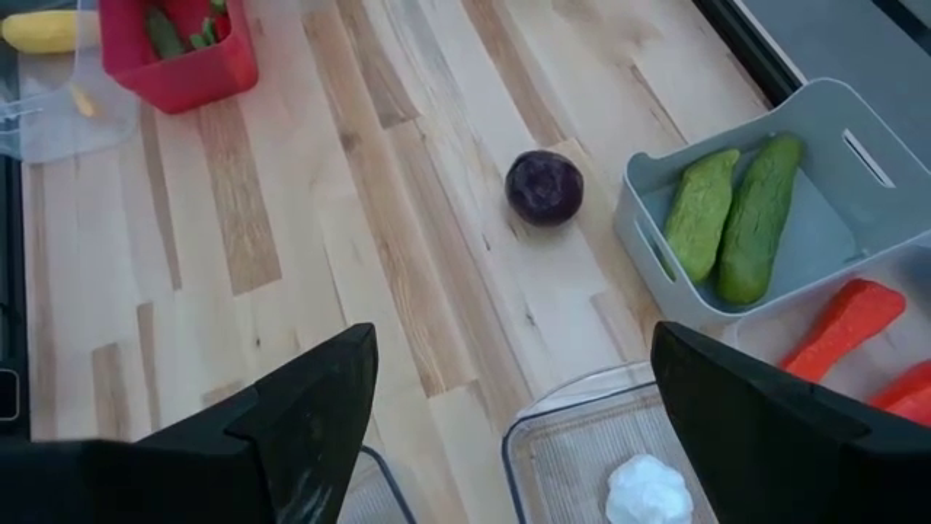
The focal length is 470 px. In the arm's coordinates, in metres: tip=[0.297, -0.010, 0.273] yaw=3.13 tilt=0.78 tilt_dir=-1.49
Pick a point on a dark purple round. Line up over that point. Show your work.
Dark purple round: pixel (544, 187)
Going straight down, the gripper lands at: (520, 433)
Offset right in the image: about 0.026 m
Offset up in the image: about 0.182 m
Image right, in the arm's axes = (cos(yaw), sin(yaw)) = (cos(3.13), sin(3.13)) = (-1.000, 0.012)
Image up, in the arm's axes = (-sin(yaw), cos(yaw)) = (-0.012, -1.000)
Move = offset right * image right + offset up * image up = 0.026 * (-1.000, 0.012) + 0.182 * (-0.012, -1.000) = (-0.028, -0.182) m
Goal = tip + move = (0.297, -0.010) + (-0.028, -0.182) = (0.269, -0.192) m
Length of the move = sqrt((-0.028)^2 + (-0.182)^2) = 0.184 m
Already lined up (within 0.02 m)? 0.184 >= 0.02, so no
